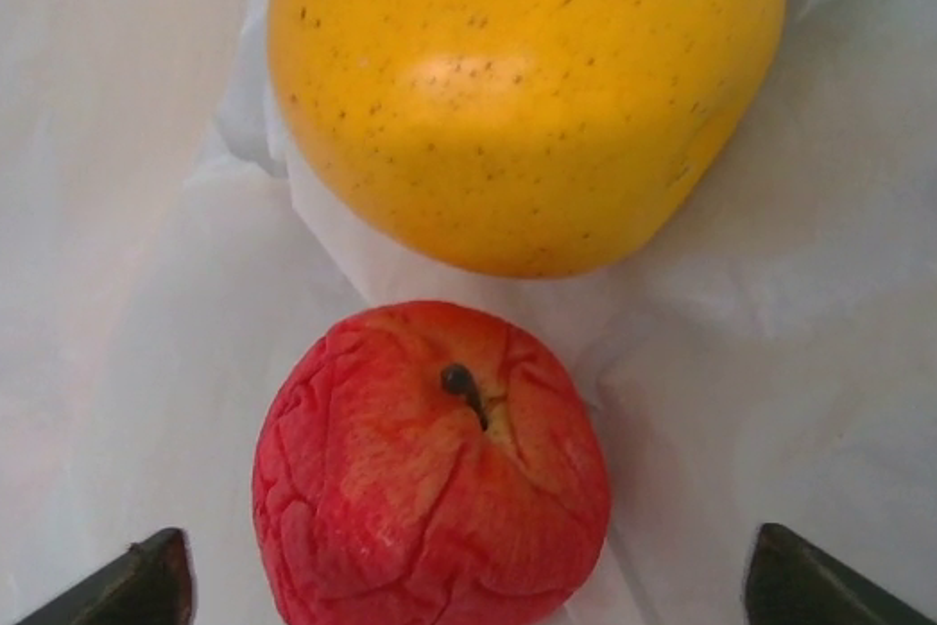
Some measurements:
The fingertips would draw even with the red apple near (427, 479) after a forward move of 1cm.
